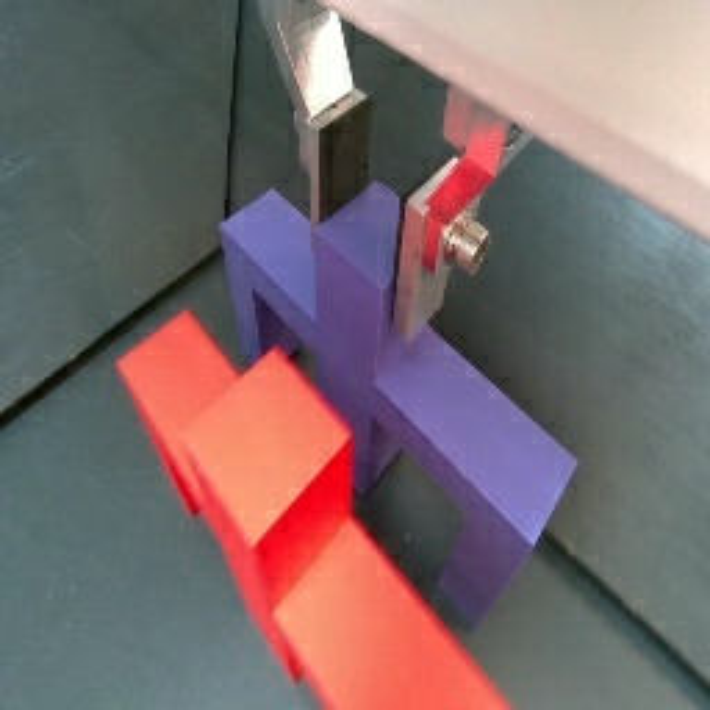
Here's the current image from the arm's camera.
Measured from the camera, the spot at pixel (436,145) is 0.224 metres away.
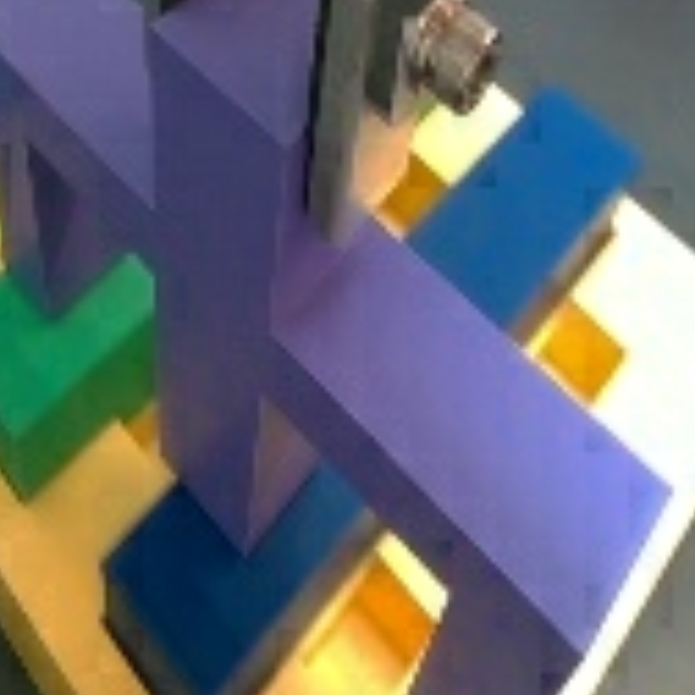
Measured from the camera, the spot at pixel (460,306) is 0.164 metres away.
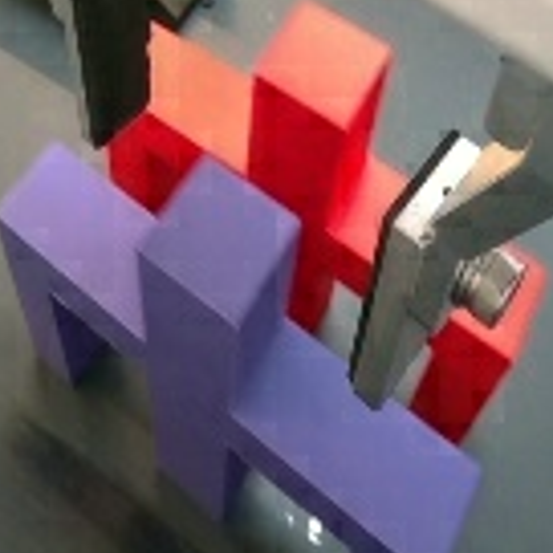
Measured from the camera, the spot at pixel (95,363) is 0.256 metres away.
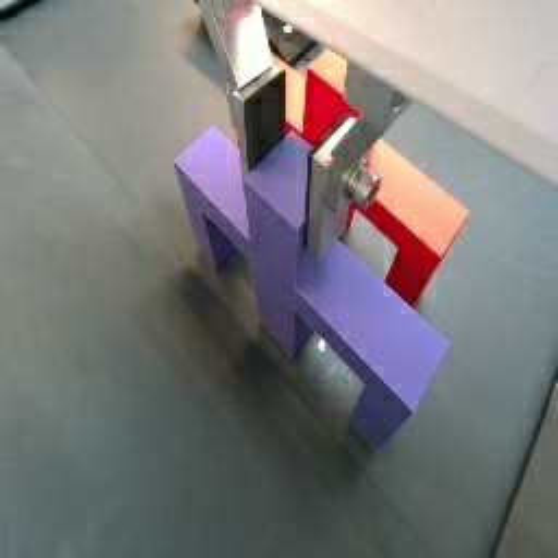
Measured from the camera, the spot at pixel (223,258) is 0.246 metres away.
